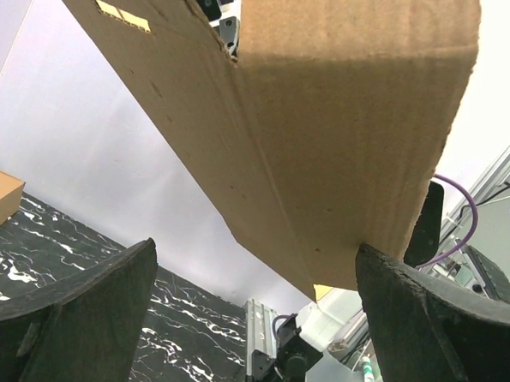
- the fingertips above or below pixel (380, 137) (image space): below
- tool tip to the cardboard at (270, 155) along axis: 1 cm
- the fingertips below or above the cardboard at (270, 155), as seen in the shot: below
